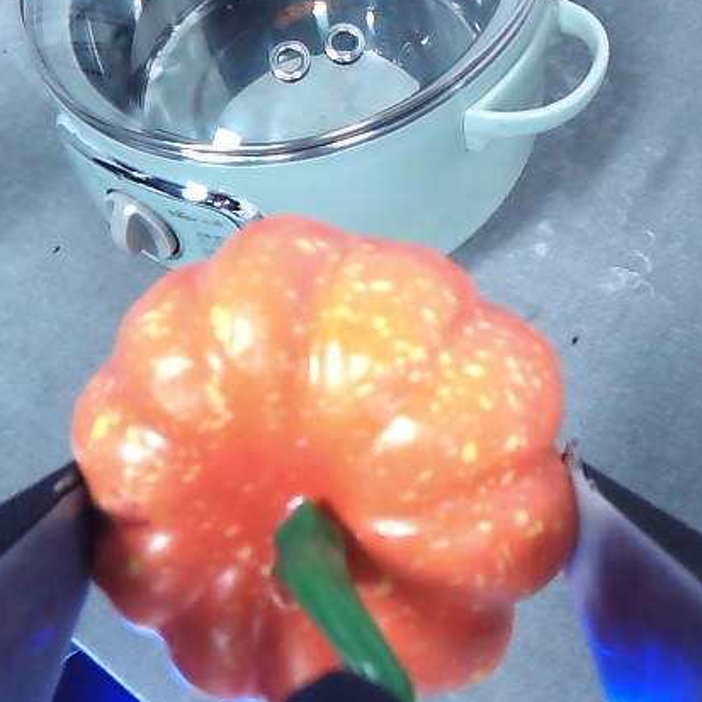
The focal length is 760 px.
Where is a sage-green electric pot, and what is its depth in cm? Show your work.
Position in the image: (332, 177)
Edges: (50, 93), (597, 93)
Apparent span = 597 - 50 = 547 px
Real span ~ 23.3 cm
Depth = focal length * real span / apparent span = 760 * 23.3 / 547 = 32.4 cm
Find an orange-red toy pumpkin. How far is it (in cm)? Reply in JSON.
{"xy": [325, 492], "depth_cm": 10.1}
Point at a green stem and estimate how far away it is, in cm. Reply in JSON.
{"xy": [332, 600], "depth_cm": 8.6}
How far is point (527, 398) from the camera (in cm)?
10.0
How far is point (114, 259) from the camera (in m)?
0.452
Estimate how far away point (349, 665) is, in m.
0.086
